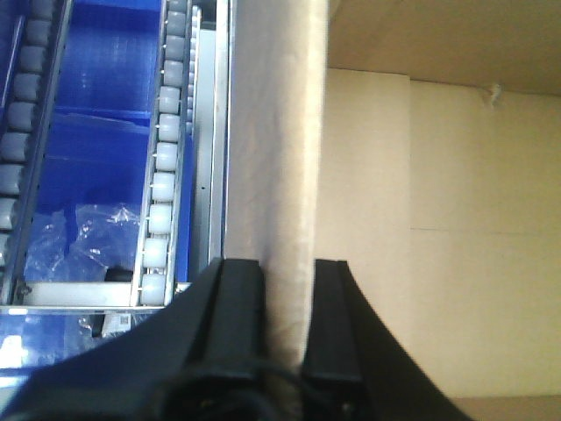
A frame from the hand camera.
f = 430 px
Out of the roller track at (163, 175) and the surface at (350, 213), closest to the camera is the surface at (350, 213).
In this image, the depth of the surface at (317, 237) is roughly 330 millimeters.
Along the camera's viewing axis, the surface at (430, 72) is 350 millimeters out.
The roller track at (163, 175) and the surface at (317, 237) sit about 228 millimeters from each other.
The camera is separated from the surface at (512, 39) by 303 millimeters.
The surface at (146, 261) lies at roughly 458 millimeters from the camera.
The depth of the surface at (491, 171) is 367 millimeters.
